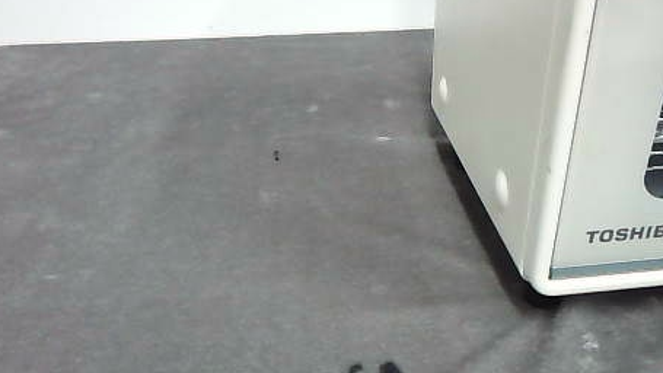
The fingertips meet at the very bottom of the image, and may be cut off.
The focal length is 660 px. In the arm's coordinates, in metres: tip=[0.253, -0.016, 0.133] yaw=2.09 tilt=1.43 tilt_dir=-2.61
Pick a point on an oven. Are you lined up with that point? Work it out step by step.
Oven: pixel (583, 93)
Where the gripper would land if lowered vertically: below the image
Offset right in the image ≈ 0.075 m
Offset up in the image ≈ 0.127 m
Image right, in the arm's axes = (cos(yaw), sin(yaw)) = (cos(2.09), sin(2.09)) = (-0.496, 0.868)
Image up, in the arm's axes = (-sin(yaw), cos(yaw)) = (-0.868, -0.496)
Move = offset right × image right + offset up × image up = 0.075 × (-0.496, 0.868) + 0.127 × (-0.868, -0.496) = (-0.147, 0.002) m
Target = tip + move = (0.253, -0.016) + (-0.147, 0.002) = (0.106, -0.014) m
Distance to move = √((-0.147)² + 0.002²) = 0.147 m
Lined up (within 0.02 m)? 0.147 ≥ 0.02, so no
